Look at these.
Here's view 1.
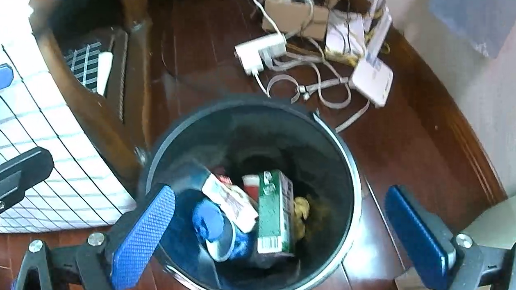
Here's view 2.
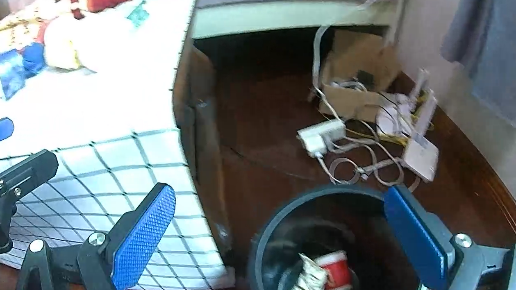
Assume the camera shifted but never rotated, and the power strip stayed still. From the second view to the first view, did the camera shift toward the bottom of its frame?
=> Yes.
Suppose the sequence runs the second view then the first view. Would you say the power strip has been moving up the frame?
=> Yes.
